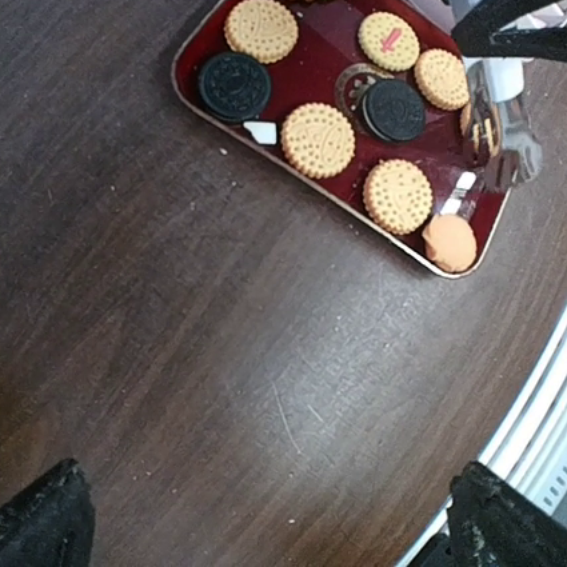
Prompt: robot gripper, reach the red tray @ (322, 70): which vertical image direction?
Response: up

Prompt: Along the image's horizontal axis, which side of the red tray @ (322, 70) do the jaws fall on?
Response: left

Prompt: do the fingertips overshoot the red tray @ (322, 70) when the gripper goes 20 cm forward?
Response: no

